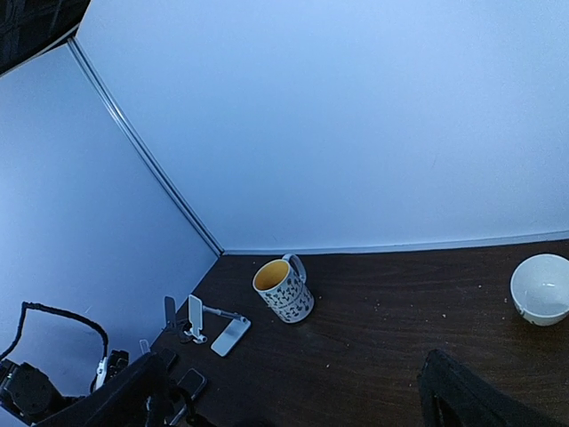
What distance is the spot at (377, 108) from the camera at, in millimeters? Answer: 498 mm
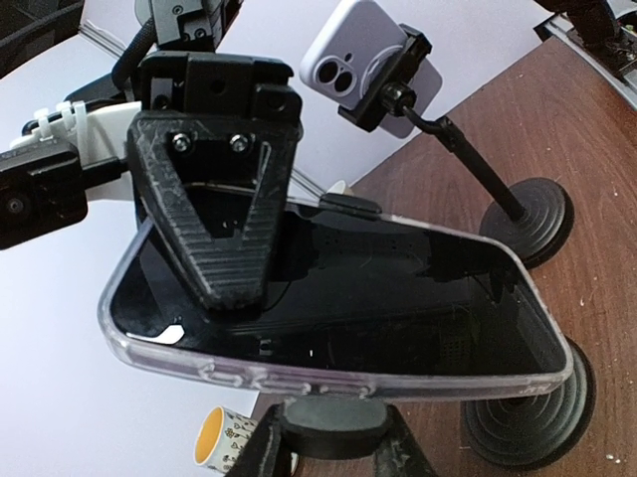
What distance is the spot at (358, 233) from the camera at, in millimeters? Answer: 118 mm
